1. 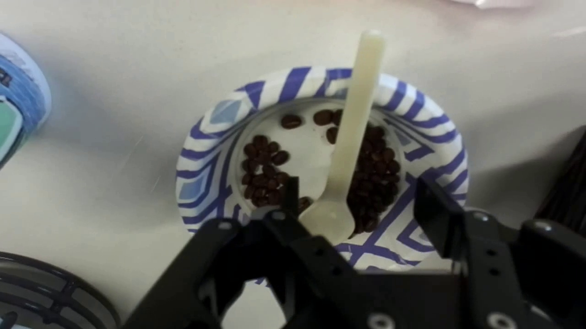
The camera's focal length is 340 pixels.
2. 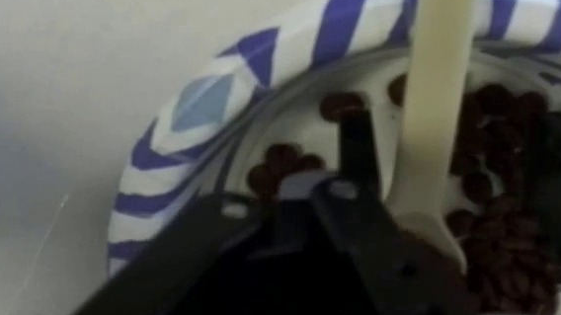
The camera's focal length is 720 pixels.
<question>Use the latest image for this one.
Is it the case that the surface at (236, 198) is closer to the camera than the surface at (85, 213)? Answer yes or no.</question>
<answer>Yes.</answer>
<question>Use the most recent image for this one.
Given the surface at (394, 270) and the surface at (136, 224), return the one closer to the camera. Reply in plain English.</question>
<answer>Between the surface at (394, 270) and the surface at (136, 224), the one that comes first in depth is the surface at (394, 270).</answer>
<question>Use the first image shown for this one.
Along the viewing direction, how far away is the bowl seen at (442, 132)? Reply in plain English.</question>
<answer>The bowl seen at (442, 132) has a depth from the camera of 14.7 centimeters.</answer>
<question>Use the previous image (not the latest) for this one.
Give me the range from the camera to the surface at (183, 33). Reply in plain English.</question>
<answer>The distance from the camera to the surface at (183, 33) is 15.9 centimeters.</answer>
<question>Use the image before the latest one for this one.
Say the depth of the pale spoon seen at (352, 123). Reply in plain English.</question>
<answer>Seen from the camera, the pale spoon seen at (352, 123) lies at a depth of 13.9 centimeters.</answer>
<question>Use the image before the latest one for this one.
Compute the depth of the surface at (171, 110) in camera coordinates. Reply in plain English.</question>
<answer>The surface at (171, 110) has a depth from the camera of 18.2 centimeters.</answer>
